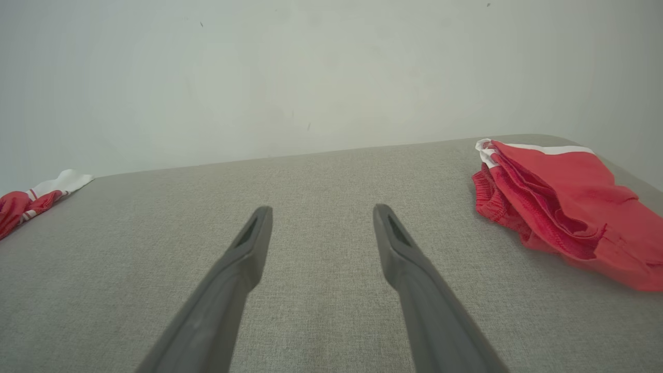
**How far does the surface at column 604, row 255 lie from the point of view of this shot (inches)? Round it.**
approximately 6 inches

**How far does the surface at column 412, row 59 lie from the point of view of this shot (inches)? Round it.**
approximately 21 inches

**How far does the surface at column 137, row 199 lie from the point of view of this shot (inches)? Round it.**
approximately 15 inches

